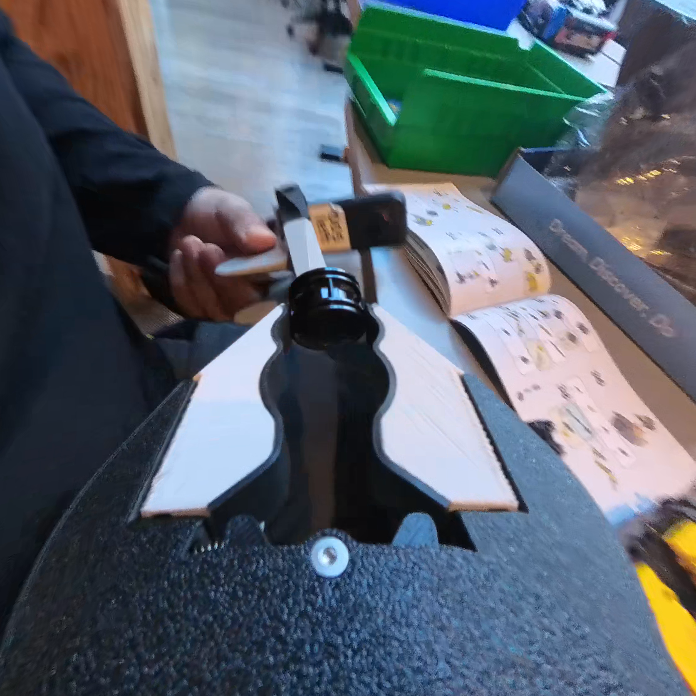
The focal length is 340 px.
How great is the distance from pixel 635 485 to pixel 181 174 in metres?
0.402

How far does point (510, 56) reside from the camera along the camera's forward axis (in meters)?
0.511

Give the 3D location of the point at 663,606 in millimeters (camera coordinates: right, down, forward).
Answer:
(147, 121, 167)

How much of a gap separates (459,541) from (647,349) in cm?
36.8

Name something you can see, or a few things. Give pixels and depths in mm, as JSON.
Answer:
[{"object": "open instruction booklet", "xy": [494, 254], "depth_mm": 313}, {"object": "green bin", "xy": [451, 116], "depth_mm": 363}, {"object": "dark grey box", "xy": [607, 271], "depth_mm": 334}, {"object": "hub", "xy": [325, 323], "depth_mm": 125}]

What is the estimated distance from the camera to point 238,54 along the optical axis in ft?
7.186

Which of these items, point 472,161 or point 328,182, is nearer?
point 472,161

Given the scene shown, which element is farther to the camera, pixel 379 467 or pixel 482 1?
pixel 482 1

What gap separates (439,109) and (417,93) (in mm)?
34

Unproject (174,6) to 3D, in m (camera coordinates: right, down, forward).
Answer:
(-1.304, -2.559, 2.392)

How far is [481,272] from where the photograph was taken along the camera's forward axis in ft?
0.982

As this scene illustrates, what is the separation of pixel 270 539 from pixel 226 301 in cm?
16.0

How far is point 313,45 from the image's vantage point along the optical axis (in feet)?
8.288

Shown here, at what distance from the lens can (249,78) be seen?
6.711 feet

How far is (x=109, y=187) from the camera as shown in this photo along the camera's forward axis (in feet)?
0.785

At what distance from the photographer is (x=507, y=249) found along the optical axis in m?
0.323

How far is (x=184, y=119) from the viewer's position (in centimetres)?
162.4

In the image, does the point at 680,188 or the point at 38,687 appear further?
the point at 680,188
